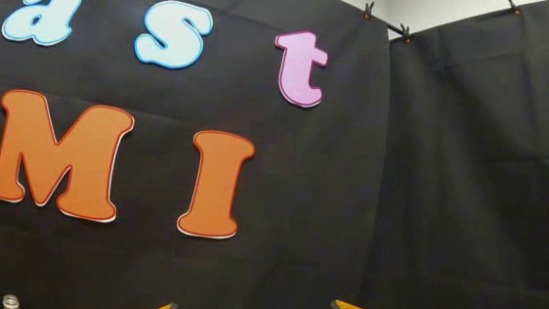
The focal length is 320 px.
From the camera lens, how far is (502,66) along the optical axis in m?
0.835

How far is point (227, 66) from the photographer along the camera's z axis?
882 mm

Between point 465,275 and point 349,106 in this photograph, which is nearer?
point 465,275

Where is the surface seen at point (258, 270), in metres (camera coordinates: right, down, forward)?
(-0.043, 0.386, 0.868)

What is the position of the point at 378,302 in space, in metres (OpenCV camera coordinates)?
(0.357, 0.550, 0.900)

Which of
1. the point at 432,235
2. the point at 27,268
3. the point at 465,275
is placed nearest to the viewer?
the point at 27,268

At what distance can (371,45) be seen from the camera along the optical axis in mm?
1214

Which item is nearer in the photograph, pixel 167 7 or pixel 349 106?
pixel 167 7

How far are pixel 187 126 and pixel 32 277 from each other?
2.110 feet

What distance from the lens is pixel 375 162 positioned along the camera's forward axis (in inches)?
43.74

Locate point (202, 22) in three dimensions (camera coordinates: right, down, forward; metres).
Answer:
(-0.207, -0.449, 0.850)

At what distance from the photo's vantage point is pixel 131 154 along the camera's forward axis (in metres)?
0.738

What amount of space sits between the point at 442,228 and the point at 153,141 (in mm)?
885

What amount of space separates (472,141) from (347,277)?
662 millimetres

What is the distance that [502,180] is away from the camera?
2.438 feet

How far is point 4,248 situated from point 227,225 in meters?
0.639

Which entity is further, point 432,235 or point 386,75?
point 386,75

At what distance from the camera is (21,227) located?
58.6 centimetres

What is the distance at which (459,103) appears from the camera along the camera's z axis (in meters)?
0.965

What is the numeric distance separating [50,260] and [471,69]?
1496 mm

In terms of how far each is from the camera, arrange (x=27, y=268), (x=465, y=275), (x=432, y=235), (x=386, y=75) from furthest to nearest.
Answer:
(x=386, y=75), (x=432, y=235), (x=465, y=275), (x=27, y=268)

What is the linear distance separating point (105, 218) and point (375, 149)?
931mm

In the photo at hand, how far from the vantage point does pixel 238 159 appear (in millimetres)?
869
